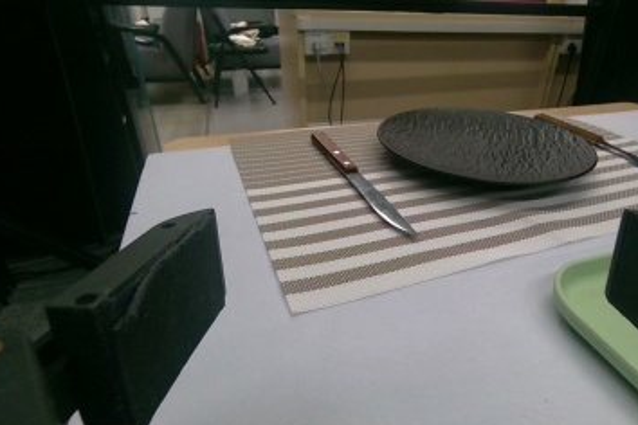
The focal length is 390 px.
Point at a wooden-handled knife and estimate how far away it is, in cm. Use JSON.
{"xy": [364, 180], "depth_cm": 32.9}
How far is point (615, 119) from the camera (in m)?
0.550
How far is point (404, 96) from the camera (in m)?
1.711
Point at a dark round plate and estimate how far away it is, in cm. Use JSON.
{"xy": [485, 146], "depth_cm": 40.7}
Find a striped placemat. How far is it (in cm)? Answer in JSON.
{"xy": [460, 224], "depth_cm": 28.7}
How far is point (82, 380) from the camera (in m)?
0.057
